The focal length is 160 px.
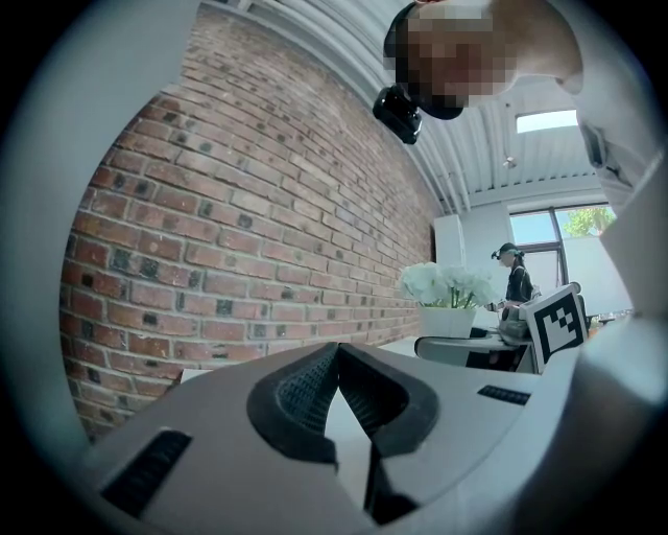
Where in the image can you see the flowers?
[449, 284]

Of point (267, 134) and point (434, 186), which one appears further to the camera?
point (434, 186)

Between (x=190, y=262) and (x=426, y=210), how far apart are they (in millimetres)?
1998

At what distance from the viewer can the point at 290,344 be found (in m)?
0.458

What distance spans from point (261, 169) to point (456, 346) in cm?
59.3

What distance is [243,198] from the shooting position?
0.387 metres

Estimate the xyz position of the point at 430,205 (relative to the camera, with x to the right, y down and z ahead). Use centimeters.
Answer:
(124.1, -77.4, 179.9)

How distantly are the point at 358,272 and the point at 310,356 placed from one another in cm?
62.3

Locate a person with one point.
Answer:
(515, 273)

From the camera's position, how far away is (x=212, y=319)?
0.319 metres

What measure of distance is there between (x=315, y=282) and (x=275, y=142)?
0.518 meters

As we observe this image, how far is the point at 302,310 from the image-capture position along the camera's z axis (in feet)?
1.628

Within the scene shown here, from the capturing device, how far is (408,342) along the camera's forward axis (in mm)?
889

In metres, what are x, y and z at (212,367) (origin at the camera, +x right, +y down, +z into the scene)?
(-0.315, 0.264, 0.299)

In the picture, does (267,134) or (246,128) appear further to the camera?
(267,134)

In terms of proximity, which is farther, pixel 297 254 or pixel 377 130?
pixel 377 130

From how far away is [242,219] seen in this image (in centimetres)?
38.6

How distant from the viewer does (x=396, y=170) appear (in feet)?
3.659

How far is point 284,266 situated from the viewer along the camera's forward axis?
465mm
